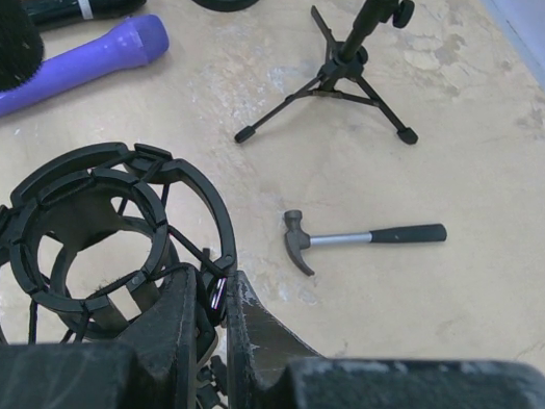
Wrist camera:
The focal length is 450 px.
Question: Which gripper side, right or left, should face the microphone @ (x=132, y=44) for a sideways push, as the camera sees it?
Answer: left

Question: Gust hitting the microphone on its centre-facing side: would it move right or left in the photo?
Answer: left

